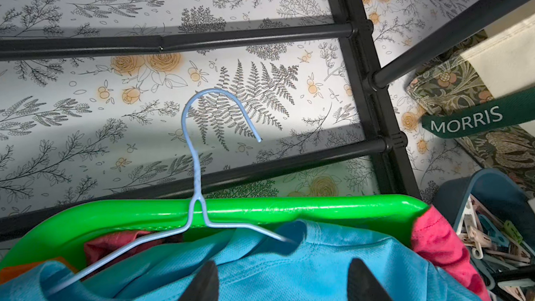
gripper-frame vertical shift to the blue t-shirt @ (423, 295) - Down 13.0 centimetres.
claw tip to the blue bin @ (493, 183) distance - 39.4 centimetres.
left or right the blue t-shirt @ (423, 295) - Right.
depth at the blue t-shirt @ (423, 295) - 21.8 centimetres.
